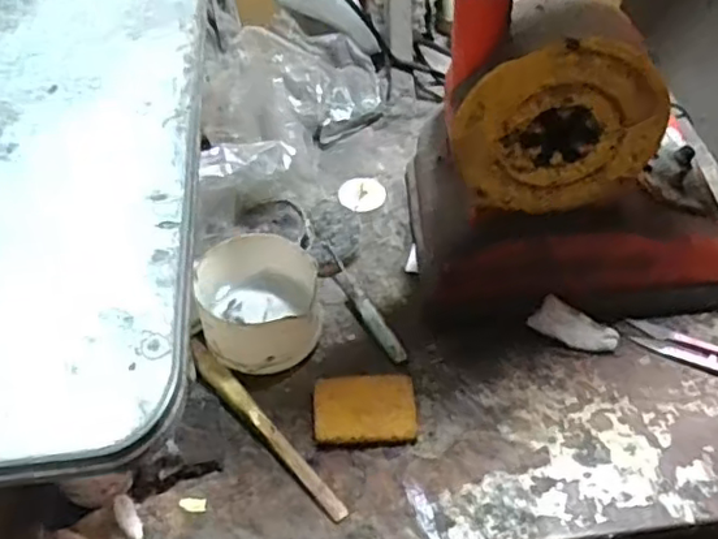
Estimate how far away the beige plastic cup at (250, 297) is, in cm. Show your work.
Opposite edges: (257, 233), (257, 375)
True size ≈ 10.8 cm
Apparent size = 375 − 233 = 142 px
Focal length ≈ 740 px
Distance = focal length × true size ÷ apparent size = 740 × 10.8 ÷ 142 = 56.3 cm
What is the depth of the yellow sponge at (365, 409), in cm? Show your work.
Opposite edges: (312, 412), (417, 408)
True size ≈ 7.4 cm
Apparent size = √((417 − 312)² + (412 − 408)²) = 105 px
Distance = focal length × true size ÷ apparent size = 740 × 7.4 ÷ 105 = 52.2 cm
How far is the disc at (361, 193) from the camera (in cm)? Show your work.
Opposite edges: (337, 195), (386, 195)
True size ≈ 4.4 cm
Apparent size = 386 − 337 = 49 px
Distance = focal length × true size ÷ apparent size = 740 × 4.4 ÷ 49 = 66.4 cm
